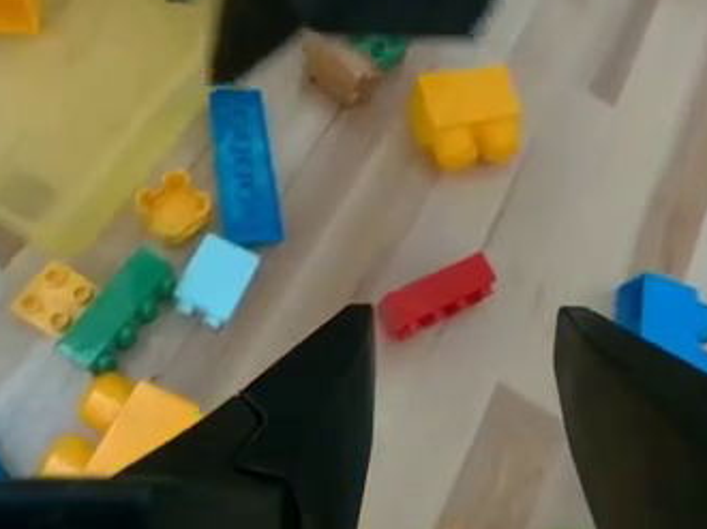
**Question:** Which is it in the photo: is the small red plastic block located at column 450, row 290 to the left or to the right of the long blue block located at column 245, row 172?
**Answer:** right

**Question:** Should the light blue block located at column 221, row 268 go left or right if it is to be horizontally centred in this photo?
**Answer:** right

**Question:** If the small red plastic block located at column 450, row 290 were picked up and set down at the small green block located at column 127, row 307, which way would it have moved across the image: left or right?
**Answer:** left

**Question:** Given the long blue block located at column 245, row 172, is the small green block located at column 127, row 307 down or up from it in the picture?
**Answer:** down

